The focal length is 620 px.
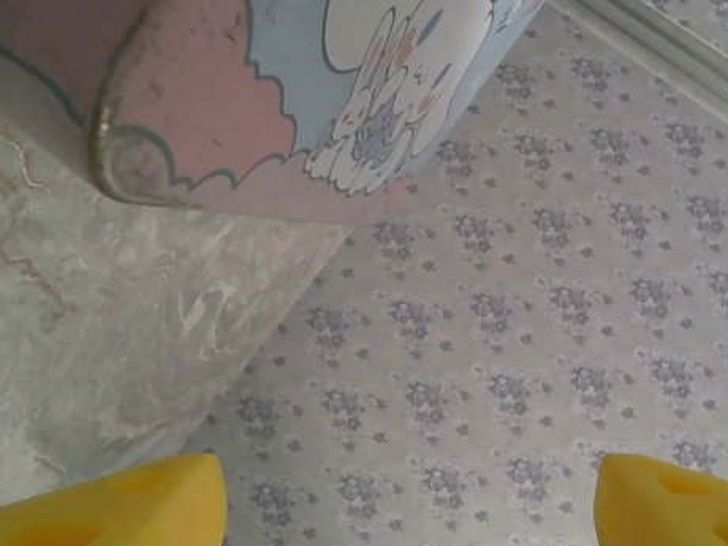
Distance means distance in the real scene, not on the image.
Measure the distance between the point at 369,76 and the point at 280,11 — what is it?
40 millimetres

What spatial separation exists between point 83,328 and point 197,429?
0.367 metres

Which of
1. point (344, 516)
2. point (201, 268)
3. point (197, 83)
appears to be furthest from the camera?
point (344, 516)

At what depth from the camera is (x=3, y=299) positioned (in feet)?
0.676

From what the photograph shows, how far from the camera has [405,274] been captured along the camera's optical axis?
62.8 centimetres

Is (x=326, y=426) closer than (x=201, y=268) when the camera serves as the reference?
No

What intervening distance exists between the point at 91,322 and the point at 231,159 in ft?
0.686

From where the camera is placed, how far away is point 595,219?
64.4 centimetres

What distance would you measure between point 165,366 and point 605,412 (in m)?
0.435

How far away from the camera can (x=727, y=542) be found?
68mm

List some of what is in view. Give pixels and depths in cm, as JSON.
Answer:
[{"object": "tin", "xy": [252, 32], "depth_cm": 6.5}]

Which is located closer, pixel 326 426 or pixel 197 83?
pixel 197 83

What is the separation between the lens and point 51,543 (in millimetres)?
75

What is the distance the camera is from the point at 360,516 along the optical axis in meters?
0.591

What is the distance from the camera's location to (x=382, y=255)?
0.631m

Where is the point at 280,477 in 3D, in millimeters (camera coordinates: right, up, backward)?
(-78, -192, -595)

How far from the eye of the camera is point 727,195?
0.652 m

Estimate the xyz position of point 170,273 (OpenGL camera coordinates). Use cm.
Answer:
(-9.1, 0.0, -29.7)
